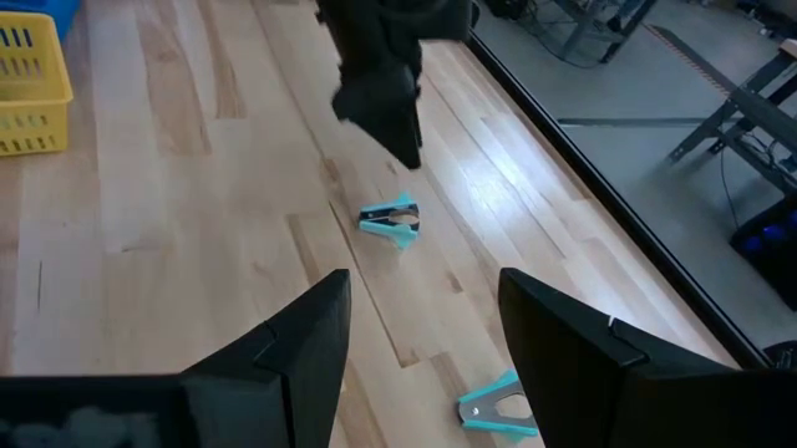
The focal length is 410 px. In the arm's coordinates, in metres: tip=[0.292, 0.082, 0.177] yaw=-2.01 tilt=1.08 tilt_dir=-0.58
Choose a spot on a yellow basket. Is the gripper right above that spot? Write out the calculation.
Yellow basket: at (34, 76)
Going straight down, the gripper lands: below the picture
Offset right in the picture ≈ -0.289 m
Offset up in the picture ≈ 0.263 m
Picture right, in the arm's axes = (cos(yaw), sin(yaw)) = (cos(-2.01), sin(-2.01)) = (-0.425, -0.905)
Picture up, in the arm's axes = (-sin(yaw), cos(yaw)) = (0.905, -0.425)
Move = offset right × picture right + offset up × picture up = -0.289 × (-0.425, -0.905) + 0.263 × (0.905, -0.425) = (0.361, 0.150) m
Goal = tip + move = (0.292, 0.082) + (0.361, 0.150) = (0.653, 0.232) m
Length of the move = √(0.361² + 0.150²) = 0.391 m
Lined up (within 0.02 m)? 0.391 ≥ 0.02, so no
